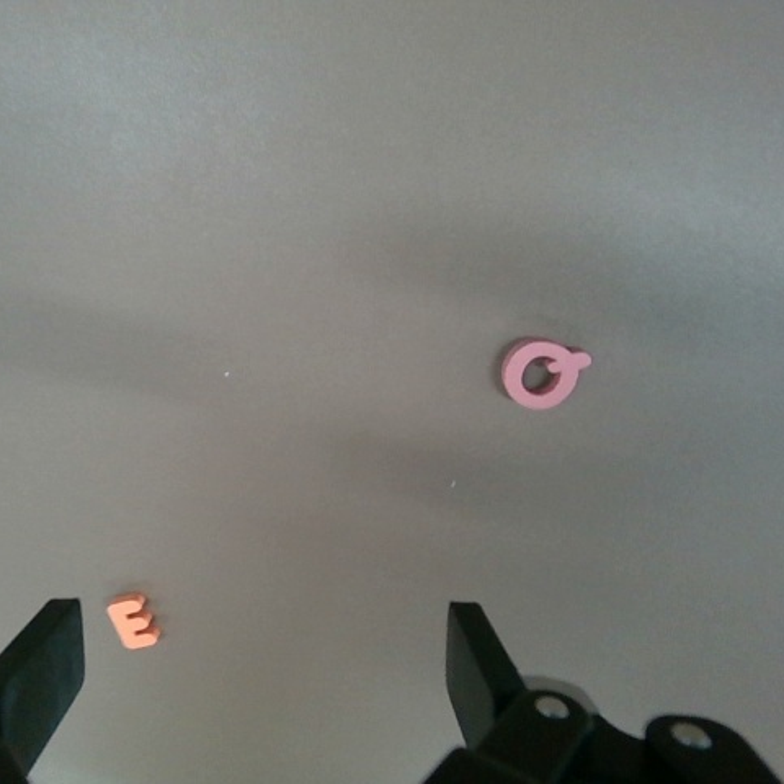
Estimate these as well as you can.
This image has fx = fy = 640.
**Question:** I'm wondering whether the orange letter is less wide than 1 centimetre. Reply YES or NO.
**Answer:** NO

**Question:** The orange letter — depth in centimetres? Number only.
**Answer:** 36.1

